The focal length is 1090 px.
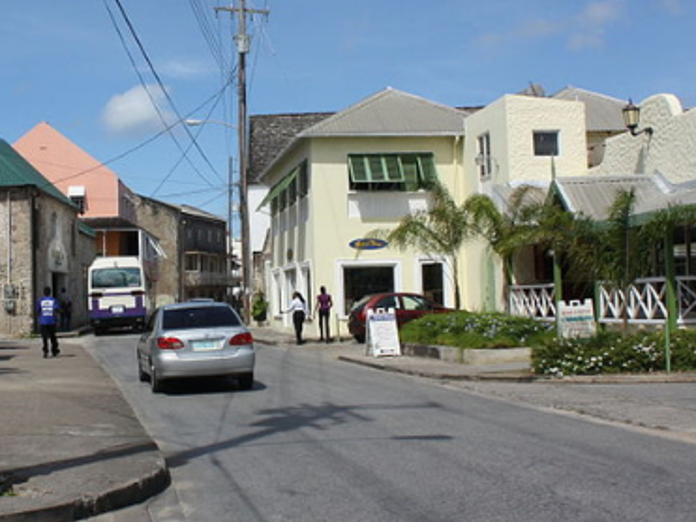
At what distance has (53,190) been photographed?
4797 centimetres

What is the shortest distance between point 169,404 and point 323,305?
52.8ft

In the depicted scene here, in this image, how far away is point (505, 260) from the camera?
29.4 metres

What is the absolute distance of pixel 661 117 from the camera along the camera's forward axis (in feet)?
86.1

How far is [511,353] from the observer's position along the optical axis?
21.5m

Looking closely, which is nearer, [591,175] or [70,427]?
[70,427]

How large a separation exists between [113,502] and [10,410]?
6.01m

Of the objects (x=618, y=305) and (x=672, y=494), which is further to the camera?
(x=618, y=305)

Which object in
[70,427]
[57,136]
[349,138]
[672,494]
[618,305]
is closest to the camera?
[672,494]

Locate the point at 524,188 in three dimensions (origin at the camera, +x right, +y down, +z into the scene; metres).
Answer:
(4.59, -1.91, 29.48)

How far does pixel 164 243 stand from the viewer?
7665cm

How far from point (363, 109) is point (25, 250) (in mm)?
14572

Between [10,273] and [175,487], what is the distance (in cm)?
3400

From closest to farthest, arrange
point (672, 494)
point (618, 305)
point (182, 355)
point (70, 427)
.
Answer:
1. point (672, 494)
2. point (70, 427)
3. point (182, 355)
4. point (618, 305)

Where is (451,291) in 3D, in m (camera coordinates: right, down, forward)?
(3.15, 0.95, 34.48)

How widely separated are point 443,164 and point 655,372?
18.3 meters

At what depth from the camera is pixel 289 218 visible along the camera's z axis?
4111cm

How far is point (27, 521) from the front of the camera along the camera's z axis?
723 centimetres

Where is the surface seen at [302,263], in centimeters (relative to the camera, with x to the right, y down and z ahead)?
(-157, 9, 3761)

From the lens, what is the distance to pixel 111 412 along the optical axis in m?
13.8

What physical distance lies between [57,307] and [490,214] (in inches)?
464

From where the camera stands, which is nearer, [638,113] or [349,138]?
[638,113]

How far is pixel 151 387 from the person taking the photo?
18.5 metres
